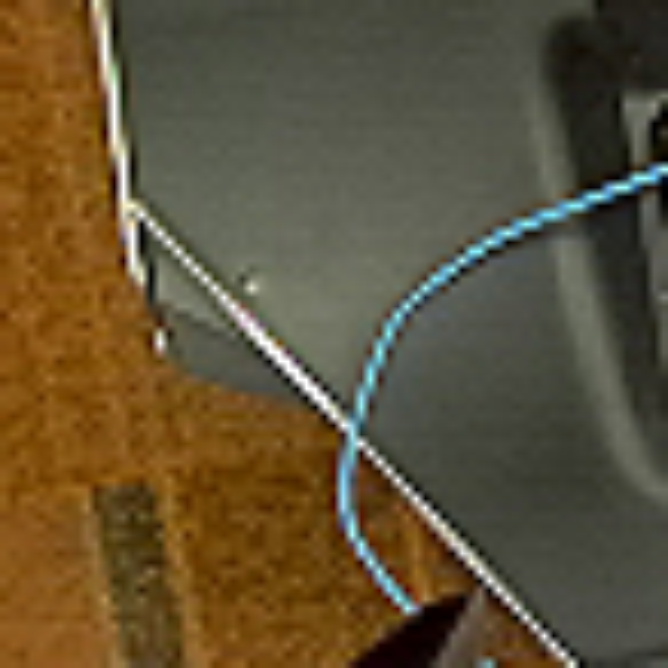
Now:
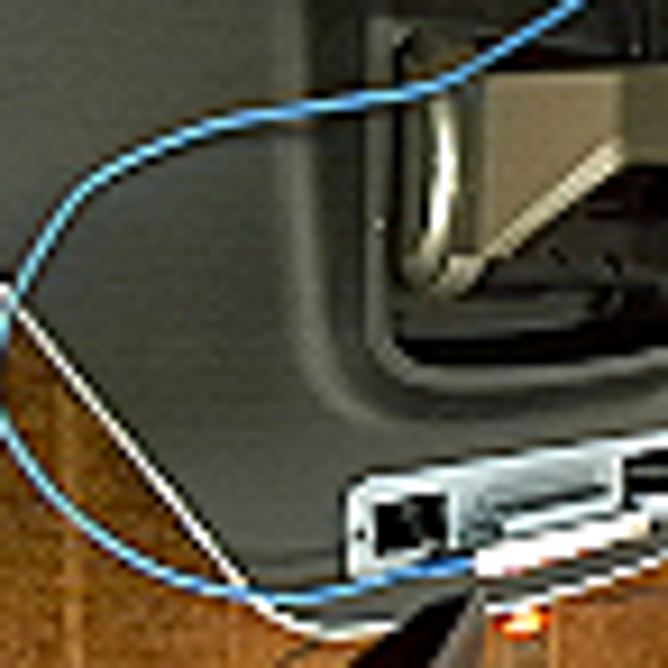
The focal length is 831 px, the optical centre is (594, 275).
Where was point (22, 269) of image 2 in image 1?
[357, 401]
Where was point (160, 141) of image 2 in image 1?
[450, 264]
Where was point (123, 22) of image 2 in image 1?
[402, 157]
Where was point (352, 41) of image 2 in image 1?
[608, 126]
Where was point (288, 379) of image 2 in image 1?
[602, 474]
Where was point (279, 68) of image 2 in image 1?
[544, 168]
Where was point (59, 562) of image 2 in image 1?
hidden
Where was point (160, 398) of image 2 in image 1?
[488, 508]
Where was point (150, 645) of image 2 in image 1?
out of view
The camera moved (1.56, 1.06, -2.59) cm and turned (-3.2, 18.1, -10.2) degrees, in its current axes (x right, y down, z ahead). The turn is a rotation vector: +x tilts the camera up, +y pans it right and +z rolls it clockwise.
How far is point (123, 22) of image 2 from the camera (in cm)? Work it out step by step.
In image 1: (402, 157)
Lens distortion: small
With the camera's turn undone = (402, 157) rotated by (3.2, -18.1, 10.2) degrees = (124, 27)
Parallax in y = 27 - 22 = 5 px, too small to triangulate
Depth ≈ 36.9 cm
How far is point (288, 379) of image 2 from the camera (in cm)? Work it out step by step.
In image 1: (602, 474)
Lens distortion: small
With the camera's turn undone = (602, 474) rotated by (3.2, -18.1, 10.2) degrees = (300, 409)
Parallax in y = 409 - 379 = 30 px
Pixels from centre = 409 - 275 = 134 px
Depth = (focal length * move down - pixels from centre * move ahead) / parallax = (831 * 1.06 - 134 * (-2.59)) / 30 = (880.86 - (-347.06)) / 30 = 1227.92 / 30 = 40.9 cm
